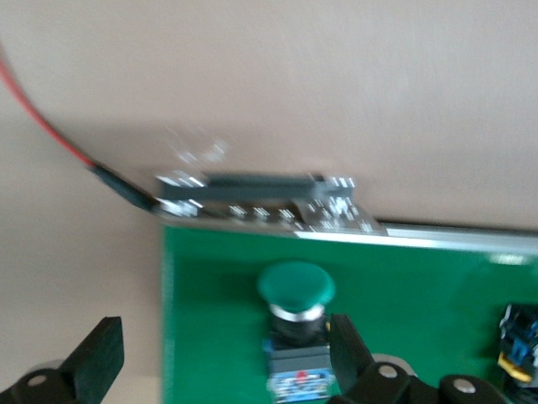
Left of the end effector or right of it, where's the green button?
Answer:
right
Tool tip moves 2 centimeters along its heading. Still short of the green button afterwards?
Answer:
yes
